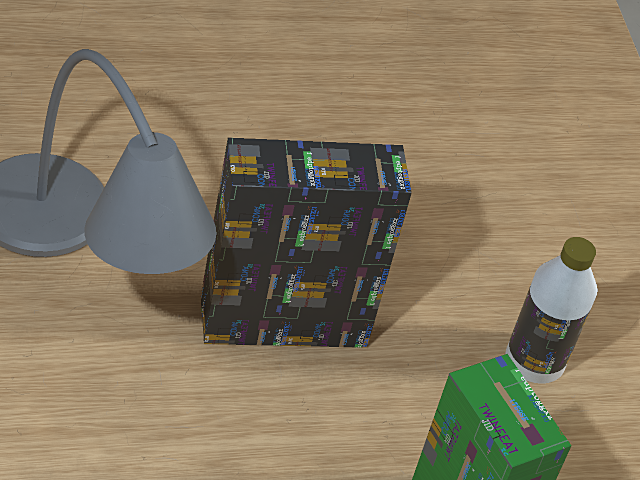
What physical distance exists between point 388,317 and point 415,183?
0.627 feet

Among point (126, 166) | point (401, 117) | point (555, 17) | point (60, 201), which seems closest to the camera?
point (126, 166)

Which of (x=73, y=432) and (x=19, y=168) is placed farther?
(x=19, y=168)

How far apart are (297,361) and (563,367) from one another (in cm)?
25.8

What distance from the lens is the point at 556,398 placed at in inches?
66.28

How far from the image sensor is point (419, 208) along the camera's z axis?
1.824 metres

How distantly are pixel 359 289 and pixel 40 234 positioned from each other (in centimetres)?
32.0

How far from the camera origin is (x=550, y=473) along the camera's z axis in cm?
144.1

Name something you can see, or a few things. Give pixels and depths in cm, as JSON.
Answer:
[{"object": "bottle", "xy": [554, 313], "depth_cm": 161.7}]

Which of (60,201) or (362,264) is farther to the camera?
(60,201)

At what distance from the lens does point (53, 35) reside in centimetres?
191.1

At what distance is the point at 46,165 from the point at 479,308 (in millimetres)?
449

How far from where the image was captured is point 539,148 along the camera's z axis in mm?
1915

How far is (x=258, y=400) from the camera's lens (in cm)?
162.5

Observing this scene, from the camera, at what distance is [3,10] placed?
6.316 ft

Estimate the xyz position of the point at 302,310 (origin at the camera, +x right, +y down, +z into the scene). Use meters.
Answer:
(-0.016, 0.066, 1.635)

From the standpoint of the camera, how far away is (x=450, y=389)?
1456 mm

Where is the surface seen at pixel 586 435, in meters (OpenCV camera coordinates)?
(0.253, 0.185, 1.659)
